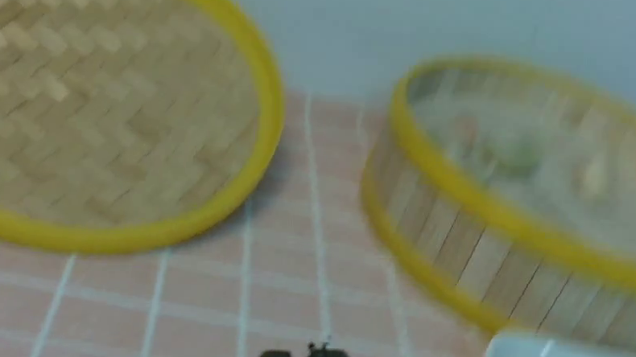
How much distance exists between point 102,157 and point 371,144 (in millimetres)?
249

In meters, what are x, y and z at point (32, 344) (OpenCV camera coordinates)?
(-0.131, 0.077, 0.328)

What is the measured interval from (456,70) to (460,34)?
6.3cm

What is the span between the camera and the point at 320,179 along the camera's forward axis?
21.35 inches

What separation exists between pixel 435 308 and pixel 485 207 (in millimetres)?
78

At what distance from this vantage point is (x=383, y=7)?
24.05 inches

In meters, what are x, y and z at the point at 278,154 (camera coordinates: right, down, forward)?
(-0.030, -0.018, 0.551)

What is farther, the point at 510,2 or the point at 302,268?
the point at 510,2

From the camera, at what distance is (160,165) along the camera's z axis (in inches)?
17.92

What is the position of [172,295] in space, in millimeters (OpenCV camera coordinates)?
(-79, 63, 388)

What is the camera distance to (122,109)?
0.473 meters

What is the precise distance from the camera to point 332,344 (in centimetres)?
39.8

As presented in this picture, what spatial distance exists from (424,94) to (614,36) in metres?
0.192

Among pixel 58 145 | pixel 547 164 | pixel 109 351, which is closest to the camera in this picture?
pixel 109 351

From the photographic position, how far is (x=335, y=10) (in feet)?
2.002

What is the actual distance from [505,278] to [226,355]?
0.560 ft

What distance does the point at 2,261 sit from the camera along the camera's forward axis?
0.365m

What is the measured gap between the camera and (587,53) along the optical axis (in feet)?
2.100

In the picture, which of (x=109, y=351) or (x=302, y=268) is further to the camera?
(x=302, y=268)

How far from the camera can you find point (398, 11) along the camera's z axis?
61.3 centimetres

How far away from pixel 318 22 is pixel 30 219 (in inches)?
12.34

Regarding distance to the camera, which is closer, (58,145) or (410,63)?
(58,145)

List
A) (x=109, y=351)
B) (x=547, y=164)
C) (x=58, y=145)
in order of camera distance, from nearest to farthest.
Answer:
(x=109, y=351) → (x=58, y=145) → (x=547, y=164)
